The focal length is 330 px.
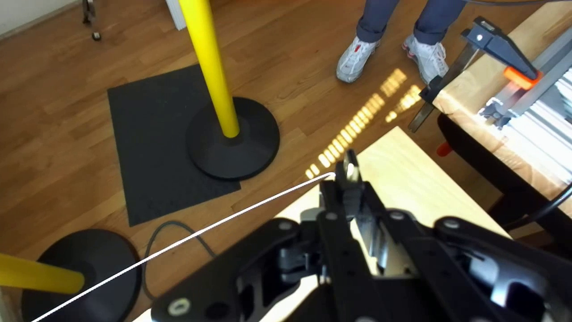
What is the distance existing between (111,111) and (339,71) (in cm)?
99.3

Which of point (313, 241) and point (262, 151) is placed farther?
point (262, 151)

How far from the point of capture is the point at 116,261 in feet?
3.42

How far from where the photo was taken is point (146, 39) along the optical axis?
1603 mm

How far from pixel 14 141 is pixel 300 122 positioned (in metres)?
1.17

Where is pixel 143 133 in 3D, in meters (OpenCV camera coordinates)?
(-0.593, -0.121, 1.341)

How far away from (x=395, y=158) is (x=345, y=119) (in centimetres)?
99.7

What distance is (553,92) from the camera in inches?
15.58

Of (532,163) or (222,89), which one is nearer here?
(532,163)

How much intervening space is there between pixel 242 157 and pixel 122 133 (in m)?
0.52

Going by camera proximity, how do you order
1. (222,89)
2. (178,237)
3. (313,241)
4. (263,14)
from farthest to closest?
1. (263,14)
2. (178,237)
3. (222,89)
4. (313,241)

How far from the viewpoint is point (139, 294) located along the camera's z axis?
1052 mm

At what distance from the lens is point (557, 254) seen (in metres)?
0.43

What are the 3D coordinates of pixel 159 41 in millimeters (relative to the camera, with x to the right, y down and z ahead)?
(-626, -594, 1599)

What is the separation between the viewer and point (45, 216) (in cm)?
119.4

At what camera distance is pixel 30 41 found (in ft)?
5.23

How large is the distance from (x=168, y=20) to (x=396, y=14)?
114.9 cm

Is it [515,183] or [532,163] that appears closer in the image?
[532,163]

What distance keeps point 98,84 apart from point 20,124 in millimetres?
345

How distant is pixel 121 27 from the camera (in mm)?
1643

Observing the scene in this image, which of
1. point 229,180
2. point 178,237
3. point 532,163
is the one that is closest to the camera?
point 532,163

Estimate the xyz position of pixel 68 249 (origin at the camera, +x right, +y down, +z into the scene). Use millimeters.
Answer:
(-710, 278, 1061)

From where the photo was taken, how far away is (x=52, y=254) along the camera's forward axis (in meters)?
1.05
